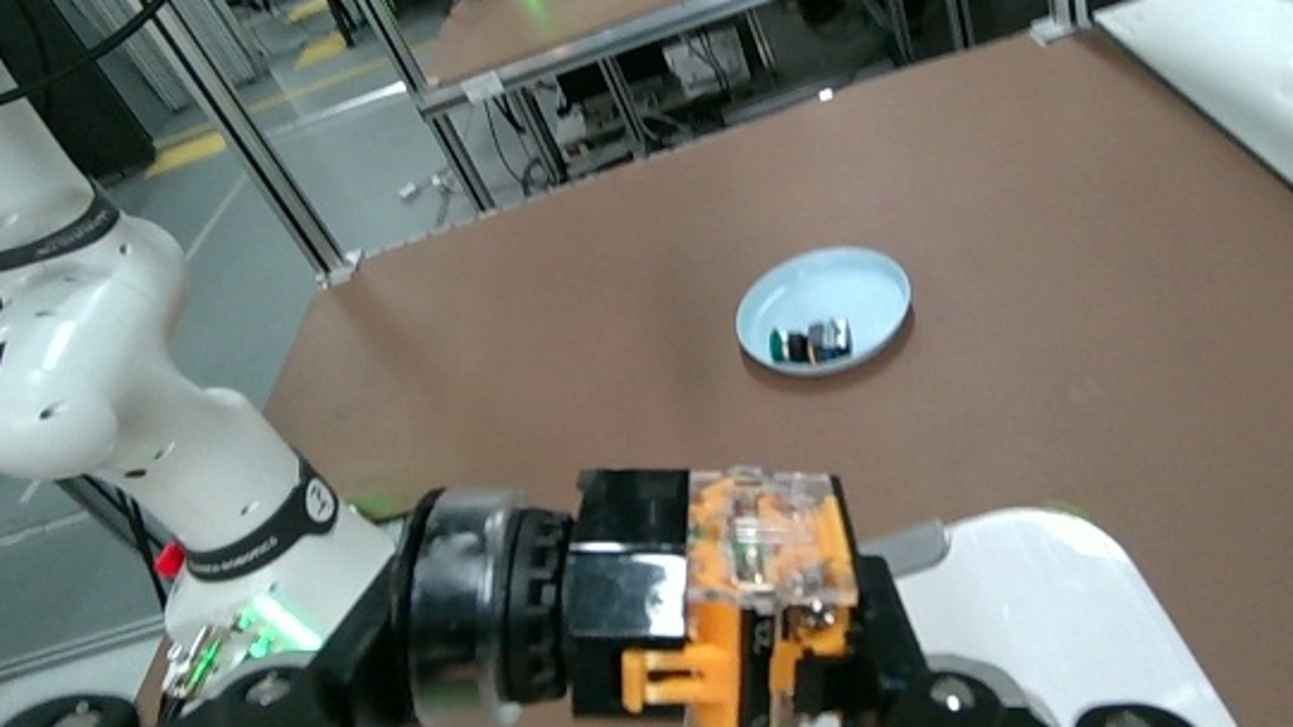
Prompt: The plate @ x=852, y=283 width in millimetres? Number only.
Response: 182

